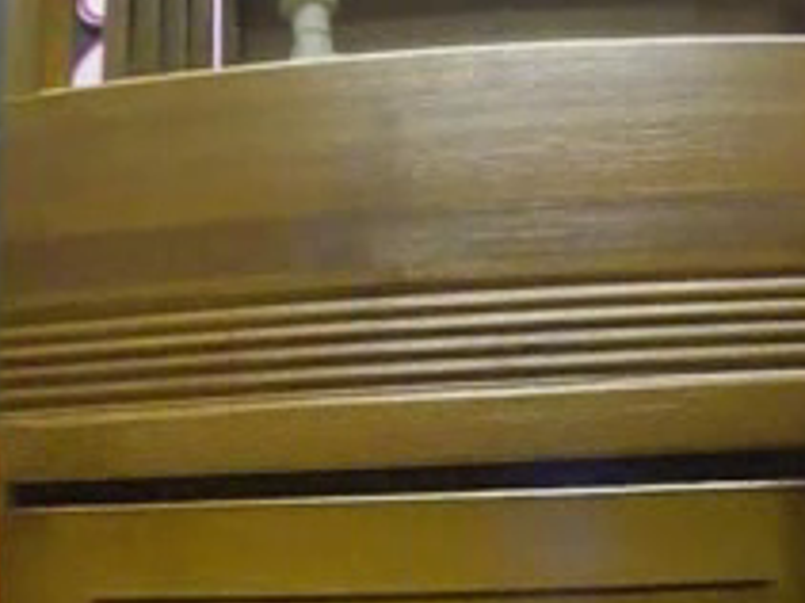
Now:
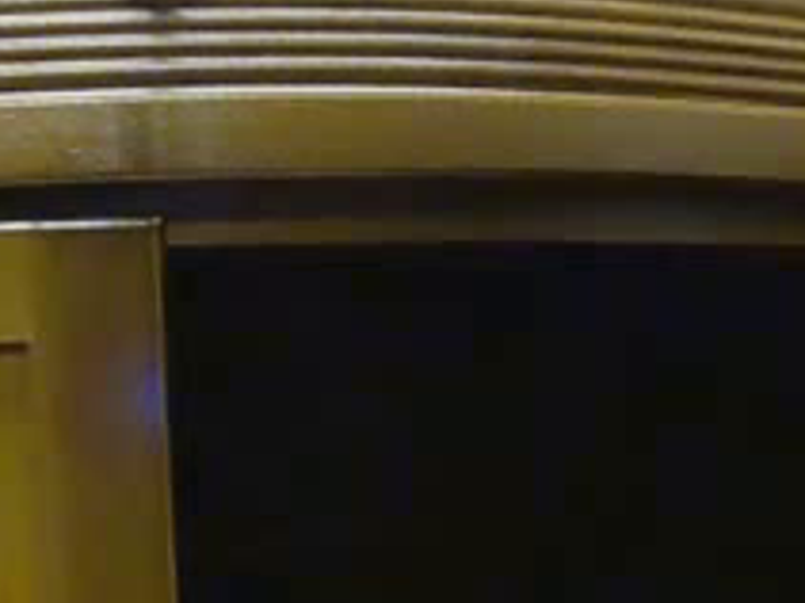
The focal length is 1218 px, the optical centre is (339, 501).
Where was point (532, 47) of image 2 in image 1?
out of view
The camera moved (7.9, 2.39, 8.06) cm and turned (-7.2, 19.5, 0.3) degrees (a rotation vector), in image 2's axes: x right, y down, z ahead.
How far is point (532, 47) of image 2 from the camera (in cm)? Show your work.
Same point in image 1: out of view, so can't triangulate
Depth by eye ≈ 29.5 cm
